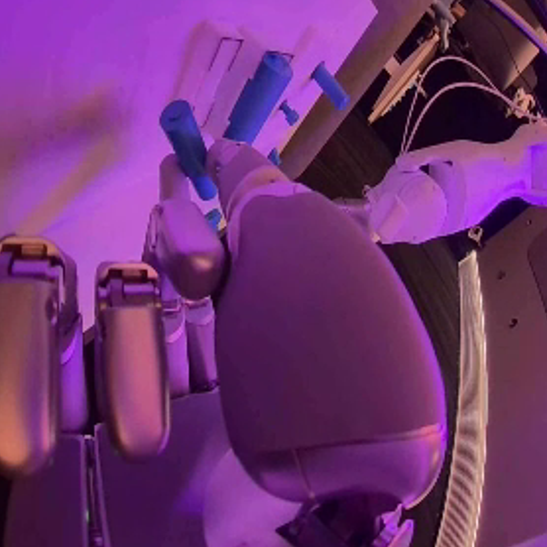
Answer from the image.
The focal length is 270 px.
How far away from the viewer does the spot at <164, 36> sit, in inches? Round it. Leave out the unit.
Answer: 4
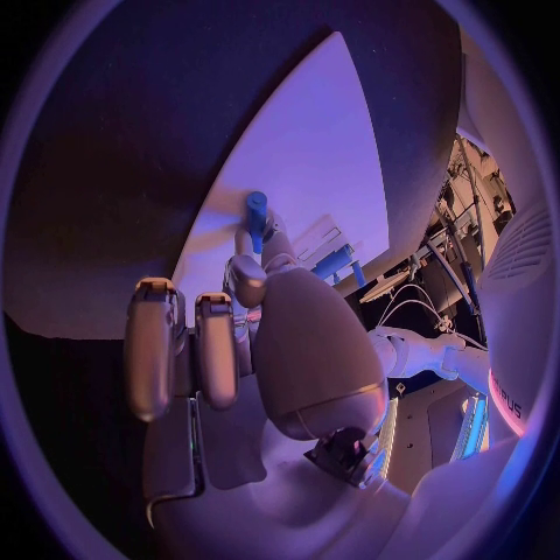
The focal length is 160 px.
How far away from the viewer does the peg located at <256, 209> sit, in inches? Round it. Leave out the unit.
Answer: 4
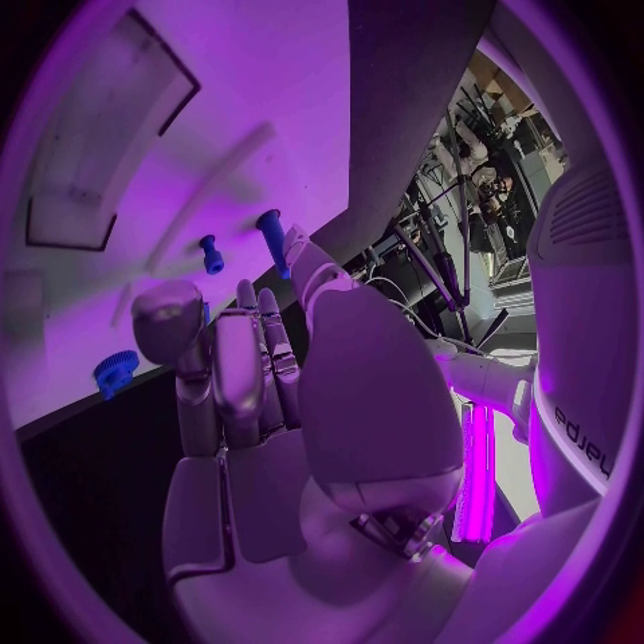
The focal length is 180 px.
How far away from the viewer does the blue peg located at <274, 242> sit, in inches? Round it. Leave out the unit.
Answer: 5
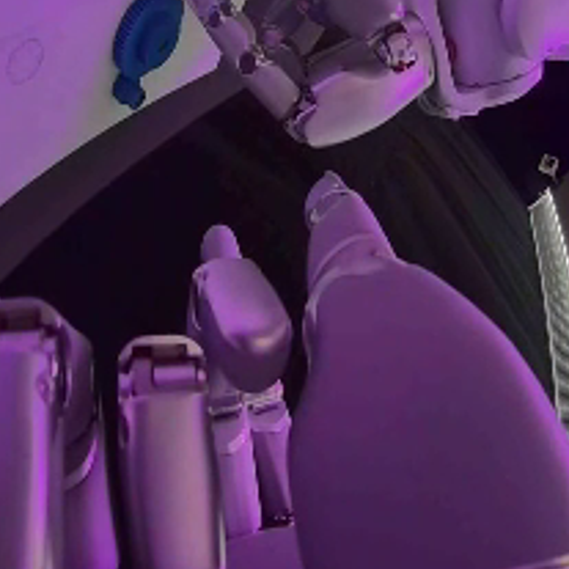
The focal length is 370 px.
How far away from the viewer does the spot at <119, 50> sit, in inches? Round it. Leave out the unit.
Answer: 9
